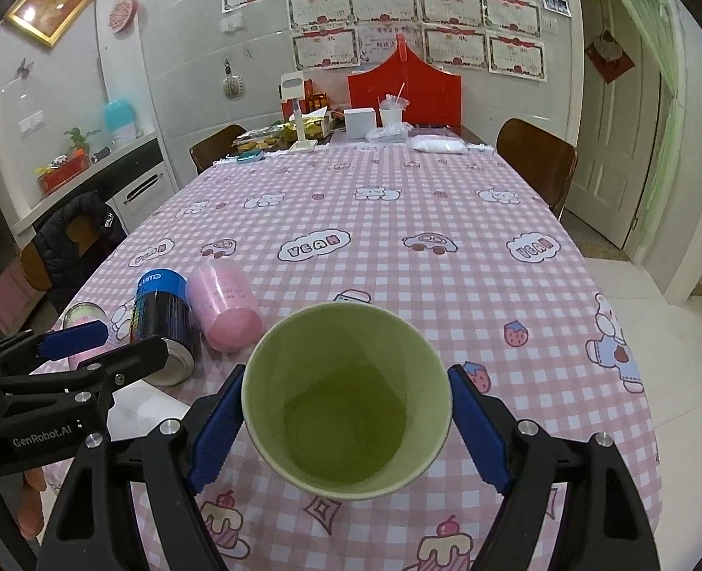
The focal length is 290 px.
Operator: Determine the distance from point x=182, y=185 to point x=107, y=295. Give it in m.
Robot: Just about 1.387 m.
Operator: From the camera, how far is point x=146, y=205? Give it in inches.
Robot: 48.4 in or so.
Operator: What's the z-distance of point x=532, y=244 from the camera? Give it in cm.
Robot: I'd say 34.8 cm.
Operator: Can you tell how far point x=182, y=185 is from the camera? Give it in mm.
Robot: Looks like 1451 mm.
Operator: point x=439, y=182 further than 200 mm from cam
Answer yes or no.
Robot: yes
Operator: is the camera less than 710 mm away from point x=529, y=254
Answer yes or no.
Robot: yes
